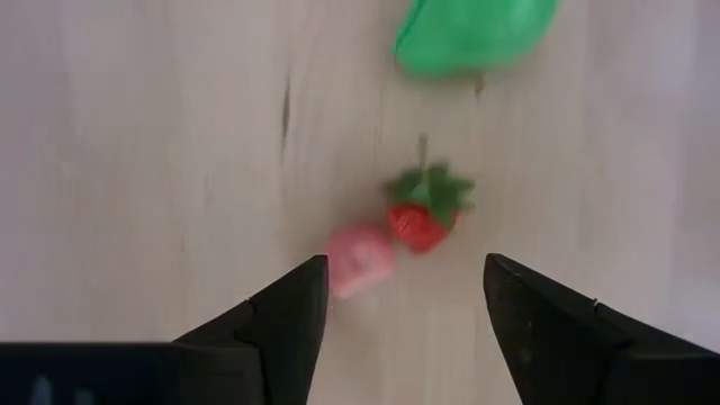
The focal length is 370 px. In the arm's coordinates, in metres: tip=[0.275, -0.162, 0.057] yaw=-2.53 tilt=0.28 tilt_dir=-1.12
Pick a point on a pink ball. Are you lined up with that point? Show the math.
Pink ball: at (361, 253)
Going straight down, the gripper lands at: (383, 243)
Offset right in the picture ~ -0.009 m
Offset up in the picture ~ -0.004 m
Picture right, in the arm's axes = (cos(yaw), sin(yaw)) = (cos(-2.53), sin(-2.53)) = (-0.819, -0.574)
Picture up, in the arm's axes = (-sin(yaw), cos(yaw)) = (0.574, -0.819)
Move = offset right * picture right + offset up * picture up = -0.009 * (-0.819, -0.574) + (-0.004) * (0.574, -0.819) = (0.005, 0.008) m
Goal = tip + move = (0.275, -0.162) + (0.005, 0.008) = (0.280, -0.154) m
Distance to move = sqrt(0.005**2 + 0.008**2) = 0.009 m
Lined up (within 0.02 m)? 0.009 < 0.02, so yes
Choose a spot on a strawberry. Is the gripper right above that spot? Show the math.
Strawberry: at (429, 192)
Going straight down, the gripper lands at: (383, 243)
Offset right in the picture ~ 0.019 m
Offset up in the picture ~ 0.021 m
Picture right, in the arm's axes = (cos(yaw), sin(yaw)) = (cos(-2.53), sin(-2.53)) = (-0.819, -0.574)
Picture up, in the arm's axes = (-sin(yaw), cos(yaw)) = (0.574, -0.819)
Move = offset right * picture right + offset up * picture up = 0.019 * (-0.819, -0.574) + 0.021 * (0.574, -0.819) = (-0.004, -0.028) m
Goal = tip + move = (0.275, -0.162) + (-0.004, -0.028) = (0.271, -0.190) m
Distance to move = sqrt((-0.004)**2 + (-0.028)**2) = 0.028 m
Lined up (within 0.02 m)? 0.028 >= 0.02, so no
